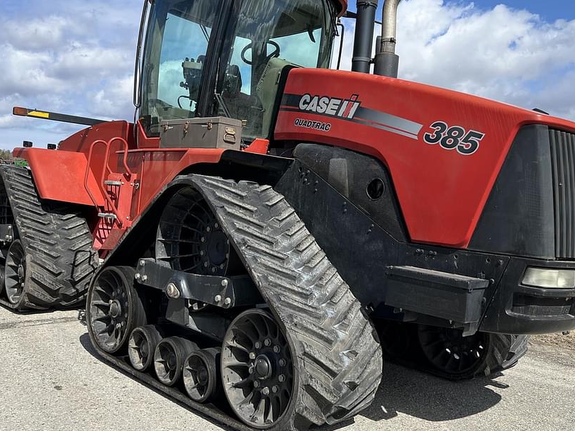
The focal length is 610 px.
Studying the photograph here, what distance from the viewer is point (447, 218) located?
333 centimetres

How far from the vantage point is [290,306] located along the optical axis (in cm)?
332

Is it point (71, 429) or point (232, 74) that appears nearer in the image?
point (71, 429)

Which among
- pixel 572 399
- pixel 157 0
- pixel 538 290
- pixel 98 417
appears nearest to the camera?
pixel 538 290

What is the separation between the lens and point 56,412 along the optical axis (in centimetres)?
377

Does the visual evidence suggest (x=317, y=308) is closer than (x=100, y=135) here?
Yes

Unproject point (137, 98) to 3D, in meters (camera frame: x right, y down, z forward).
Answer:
(-1.40, -1.09, 5.75)

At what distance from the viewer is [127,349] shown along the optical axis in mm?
4682

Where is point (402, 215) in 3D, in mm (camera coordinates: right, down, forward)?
(662, -2, 3511)

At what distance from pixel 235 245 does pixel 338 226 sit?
0.66 meters

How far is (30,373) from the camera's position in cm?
446

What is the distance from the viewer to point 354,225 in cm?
370

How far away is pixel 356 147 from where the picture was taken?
3715 millimetres

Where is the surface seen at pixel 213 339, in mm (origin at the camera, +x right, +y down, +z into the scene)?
(-498, 843, 4215)

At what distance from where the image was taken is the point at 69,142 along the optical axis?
714 centimetres

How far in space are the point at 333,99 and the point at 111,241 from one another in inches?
93.0

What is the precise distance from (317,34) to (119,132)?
2.25 meters

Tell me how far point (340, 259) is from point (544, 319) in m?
1.20

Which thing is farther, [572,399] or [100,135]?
[100,135]

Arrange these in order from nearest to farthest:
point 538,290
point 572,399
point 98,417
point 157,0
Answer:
1. point 538,290
2. point 98,417
3. point 572,399
4. point 157,0

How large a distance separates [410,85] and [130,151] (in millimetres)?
2912

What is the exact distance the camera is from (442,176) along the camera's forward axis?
334cm

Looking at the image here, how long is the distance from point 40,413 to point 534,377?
382 centimetres
